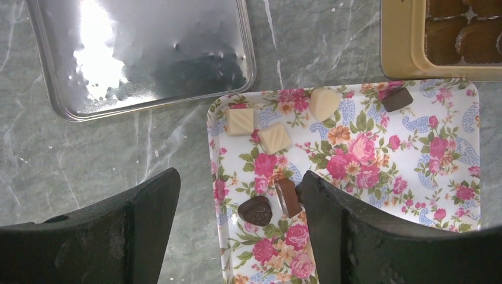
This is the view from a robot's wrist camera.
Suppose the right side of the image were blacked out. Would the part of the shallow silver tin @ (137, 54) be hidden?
No
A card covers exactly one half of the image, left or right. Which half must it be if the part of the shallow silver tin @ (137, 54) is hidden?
Left
